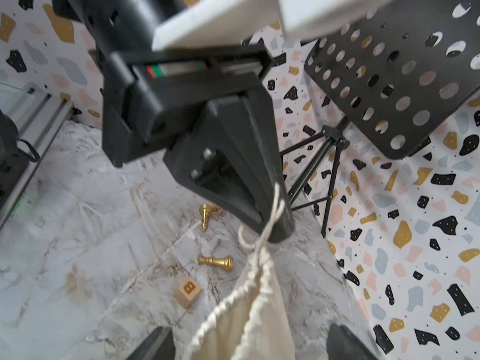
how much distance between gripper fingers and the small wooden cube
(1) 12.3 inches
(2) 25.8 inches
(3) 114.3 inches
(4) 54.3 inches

1

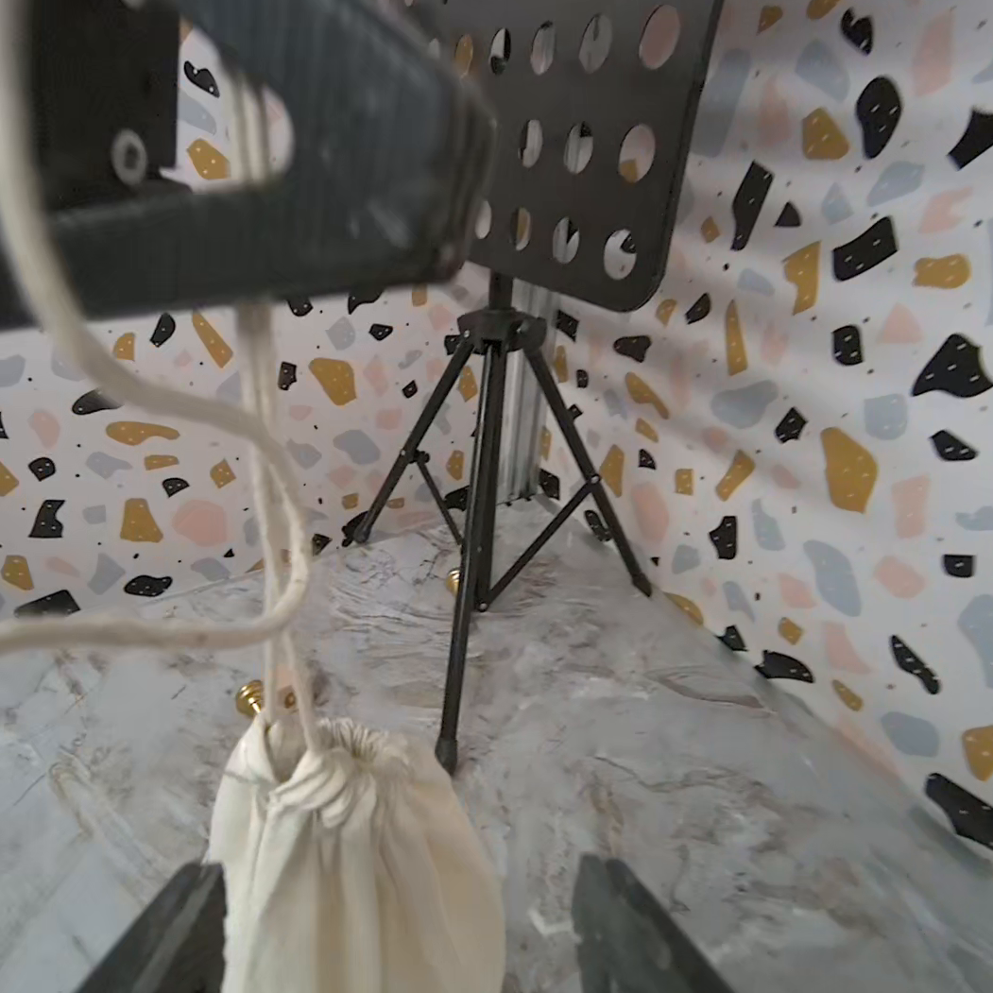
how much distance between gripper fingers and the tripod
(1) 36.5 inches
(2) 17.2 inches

2

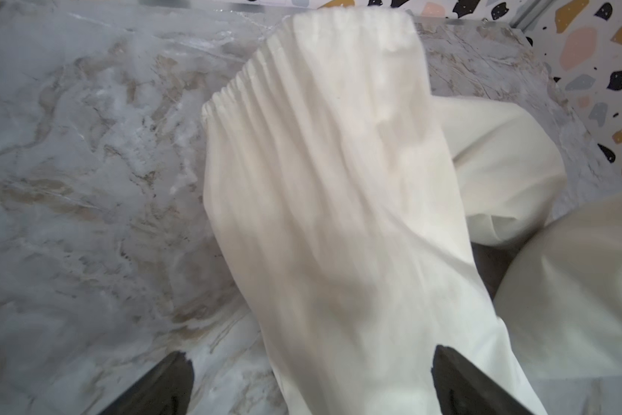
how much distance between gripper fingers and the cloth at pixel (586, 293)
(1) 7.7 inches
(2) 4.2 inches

1

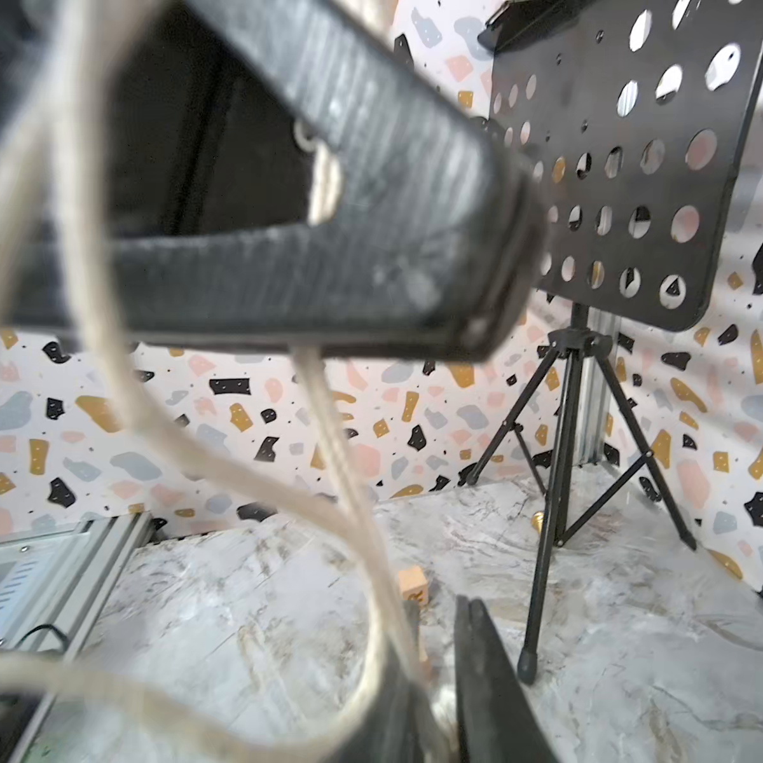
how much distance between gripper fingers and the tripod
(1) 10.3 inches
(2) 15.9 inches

2

